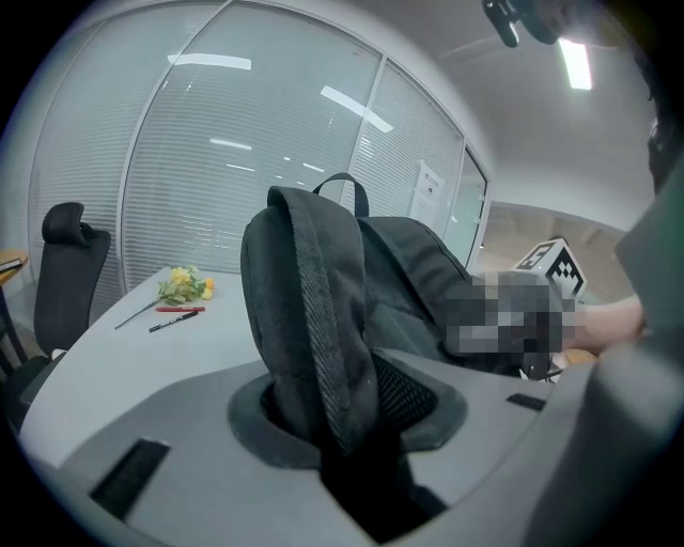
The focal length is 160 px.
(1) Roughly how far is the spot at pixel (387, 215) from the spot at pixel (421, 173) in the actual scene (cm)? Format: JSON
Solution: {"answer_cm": 45.7}
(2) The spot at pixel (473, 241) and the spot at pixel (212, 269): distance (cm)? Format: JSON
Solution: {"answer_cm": 266.5}
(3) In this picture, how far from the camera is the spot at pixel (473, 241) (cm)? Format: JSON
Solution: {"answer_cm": 179.8}
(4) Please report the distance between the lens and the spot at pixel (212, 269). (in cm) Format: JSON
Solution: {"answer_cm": 62.2}
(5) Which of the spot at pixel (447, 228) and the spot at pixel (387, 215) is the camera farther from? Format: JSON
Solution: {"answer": "spot at pixel (447, 228)"}
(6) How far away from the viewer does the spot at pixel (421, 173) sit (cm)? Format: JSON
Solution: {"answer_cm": 99.3}
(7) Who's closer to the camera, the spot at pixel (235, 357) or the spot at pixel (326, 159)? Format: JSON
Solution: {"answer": "spot at pixel (235, 357)"}
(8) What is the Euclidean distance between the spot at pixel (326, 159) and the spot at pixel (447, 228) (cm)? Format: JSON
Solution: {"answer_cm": 122.6}
